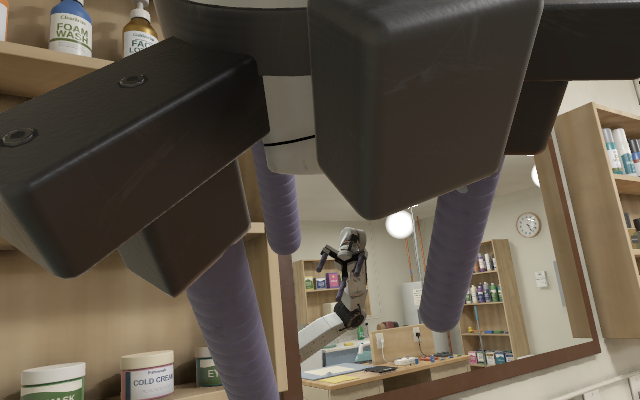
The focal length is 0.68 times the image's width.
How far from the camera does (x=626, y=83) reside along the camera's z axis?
5.563 feet

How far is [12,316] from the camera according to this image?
1.752 feet

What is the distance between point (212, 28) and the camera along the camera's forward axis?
0.080 metres

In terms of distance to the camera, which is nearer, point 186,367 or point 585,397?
point 186,367

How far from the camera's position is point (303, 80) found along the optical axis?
8.4cm

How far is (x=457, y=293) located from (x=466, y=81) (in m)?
0.113

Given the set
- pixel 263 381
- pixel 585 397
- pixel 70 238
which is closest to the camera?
pixel 70 238

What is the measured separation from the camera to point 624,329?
1146 millimetres

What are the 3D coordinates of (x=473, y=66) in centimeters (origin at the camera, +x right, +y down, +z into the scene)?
(2.3, -2.0, 6.7)

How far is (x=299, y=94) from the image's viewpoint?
0.281ft

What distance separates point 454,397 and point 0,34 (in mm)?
946

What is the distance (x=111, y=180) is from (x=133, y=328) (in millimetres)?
606

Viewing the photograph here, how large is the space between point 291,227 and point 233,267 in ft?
0.340

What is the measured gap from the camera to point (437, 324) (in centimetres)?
17.7

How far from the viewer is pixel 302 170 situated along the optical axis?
3.85 inches

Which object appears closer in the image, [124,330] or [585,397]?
[124,330]

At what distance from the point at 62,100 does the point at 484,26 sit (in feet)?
0.215

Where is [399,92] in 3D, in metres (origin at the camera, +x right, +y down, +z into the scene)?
(0.011, -0.015, 0.063)

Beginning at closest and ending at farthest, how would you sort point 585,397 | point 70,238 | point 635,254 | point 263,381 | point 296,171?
1. point 70,238
2. point 296,171
3. point 263,381
4. point 585,397
5. point 635,254

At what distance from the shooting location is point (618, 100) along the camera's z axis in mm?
1619

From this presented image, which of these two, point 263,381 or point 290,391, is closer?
point 263,381

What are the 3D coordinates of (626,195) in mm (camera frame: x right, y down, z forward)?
(1006, -15, 1450)

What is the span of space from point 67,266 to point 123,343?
600 mm
